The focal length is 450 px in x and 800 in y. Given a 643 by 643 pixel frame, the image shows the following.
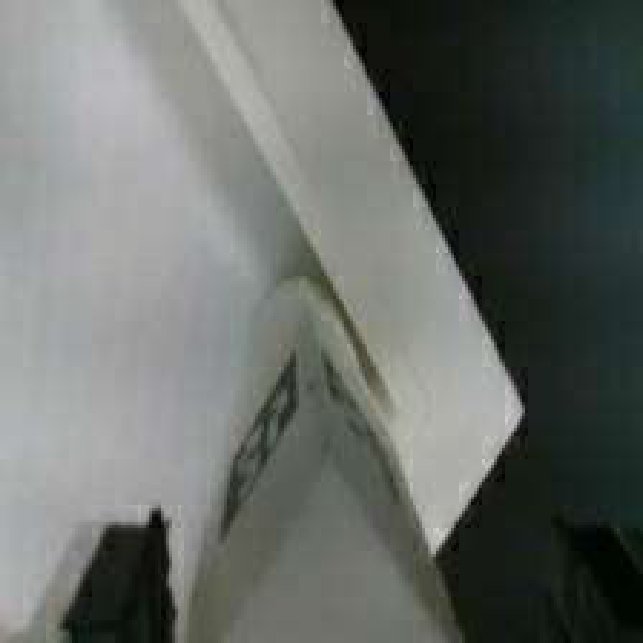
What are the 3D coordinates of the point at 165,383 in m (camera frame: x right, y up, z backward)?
(-0.053, -0.012, -0.148)

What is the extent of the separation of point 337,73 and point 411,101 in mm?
39

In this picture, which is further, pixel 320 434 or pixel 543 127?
pixel 543 127

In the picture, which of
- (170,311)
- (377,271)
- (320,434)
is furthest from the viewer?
(170,311)

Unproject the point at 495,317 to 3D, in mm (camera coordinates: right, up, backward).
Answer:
(59, 0, -160)

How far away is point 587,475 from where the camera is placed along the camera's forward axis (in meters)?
0.17

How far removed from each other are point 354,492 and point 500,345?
117 mm

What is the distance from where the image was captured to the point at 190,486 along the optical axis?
0.15 m

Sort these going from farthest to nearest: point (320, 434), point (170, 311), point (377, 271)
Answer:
1. point (170, 311)
2. point (377, 271)
3. point (320, 434)

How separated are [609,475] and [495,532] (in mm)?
47

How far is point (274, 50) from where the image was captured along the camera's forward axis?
115mm

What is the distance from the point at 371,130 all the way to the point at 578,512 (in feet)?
0.40

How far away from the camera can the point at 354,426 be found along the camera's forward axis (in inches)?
3.31

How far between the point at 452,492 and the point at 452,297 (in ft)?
0.11

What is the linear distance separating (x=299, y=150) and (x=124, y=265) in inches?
2.45

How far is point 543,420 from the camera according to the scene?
16.8 cm

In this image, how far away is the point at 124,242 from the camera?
14.1cm

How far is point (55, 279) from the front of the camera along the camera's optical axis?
0.458 feet

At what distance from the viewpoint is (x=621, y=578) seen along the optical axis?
0.235 feet

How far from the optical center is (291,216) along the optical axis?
0.479 ft

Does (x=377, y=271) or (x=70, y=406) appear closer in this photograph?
(x=377, y=271)

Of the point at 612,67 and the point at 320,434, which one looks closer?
the point at 320,434

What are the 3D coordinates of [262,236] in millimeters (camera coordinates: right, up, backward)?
(-20, 14, -146)
